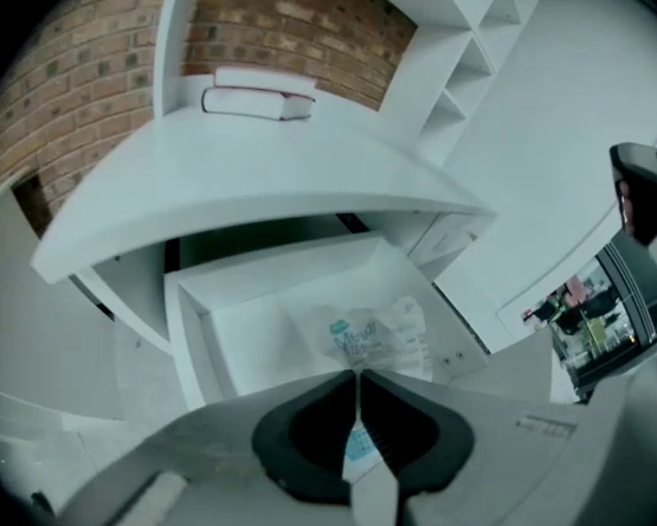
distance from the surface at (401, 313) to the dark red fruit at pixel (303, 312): not visible
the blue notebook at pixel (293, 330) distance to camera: no blue notebook visible
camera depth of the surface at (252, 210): 3.6 in
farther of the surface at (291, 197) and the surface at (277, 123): the surface at (277, 123)
